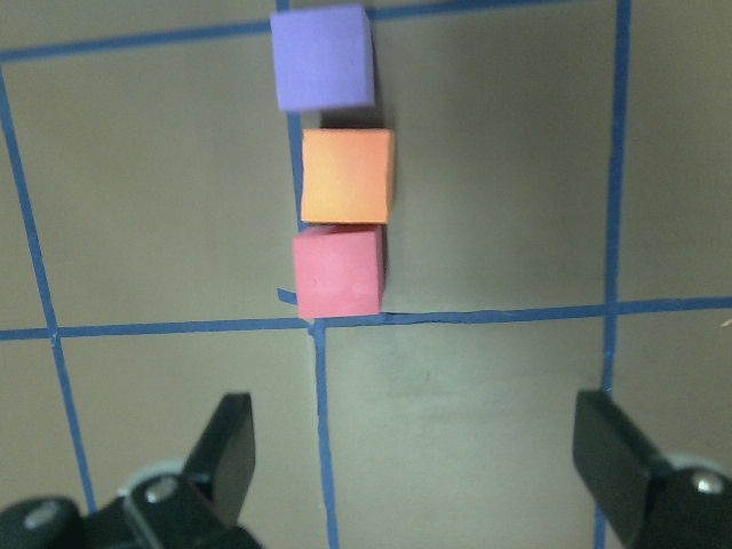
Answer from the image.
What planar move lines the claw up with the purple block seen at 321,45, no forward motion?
left: 5cm; up: 14cm
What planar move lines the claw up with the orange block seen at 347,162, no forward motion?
left: 4cm; up: 7cm
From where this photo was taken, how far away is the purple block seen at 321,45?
34cm
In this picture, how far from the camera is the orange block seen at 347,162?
36cm
